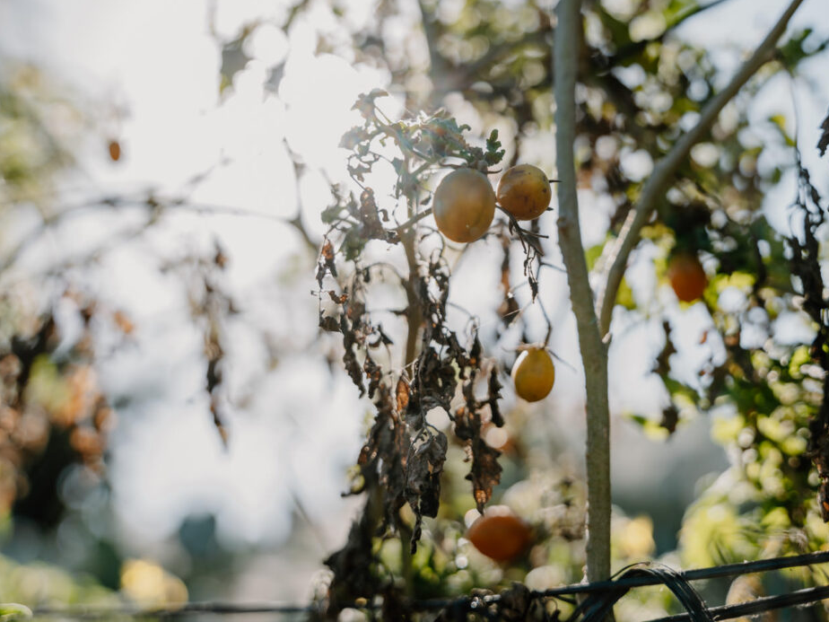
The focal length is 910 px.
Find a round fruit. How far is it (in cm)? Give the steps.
Location: (464, 205)
Opposite edges: (460, 242), (466, 168)
Span in the image = sqrt((466 - 460)^2 + (242 - 168)^2) = 74 px
True span ≈ 3.1 cm
Distance from the camera = focal length * true span / span in the image = 910 * 3.1 / 74 = 38.1 cm
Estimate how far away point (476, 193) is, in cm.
37.1
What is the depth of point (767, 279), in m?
0.534
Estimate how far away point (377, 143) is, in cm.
38.5
